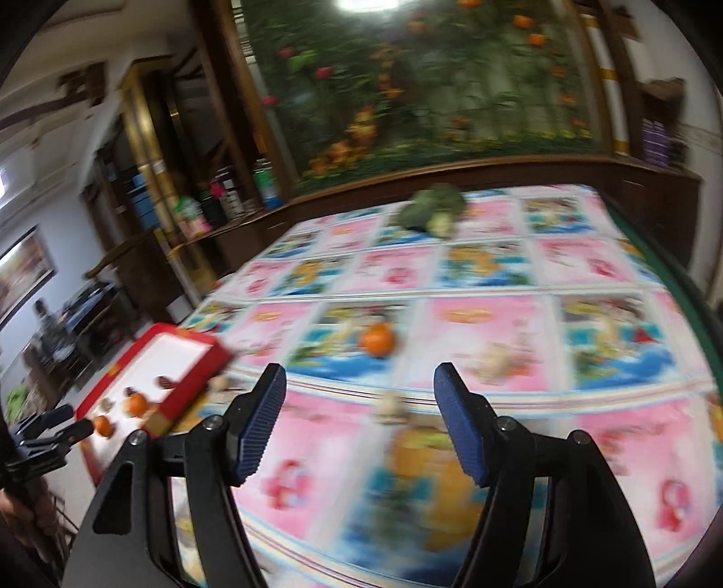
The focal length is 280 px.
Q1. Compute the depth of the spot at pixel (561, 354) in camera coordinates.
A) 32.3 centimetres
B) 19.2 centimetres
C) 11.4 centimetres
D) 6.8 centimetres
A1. B

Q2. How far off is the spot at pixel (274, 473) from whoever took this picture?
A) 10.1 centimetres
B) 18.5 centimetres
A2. B

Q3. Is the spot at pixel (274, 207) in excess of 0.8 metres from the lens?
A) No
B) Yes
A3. B

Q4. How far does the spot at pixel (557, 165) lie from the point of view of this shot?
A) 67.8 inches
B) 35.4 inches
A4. B

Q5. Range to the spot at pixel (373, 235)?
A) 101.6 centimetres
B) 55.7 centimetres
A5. B

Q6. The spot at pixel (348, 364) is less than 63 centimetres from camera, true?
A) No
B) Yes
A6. B

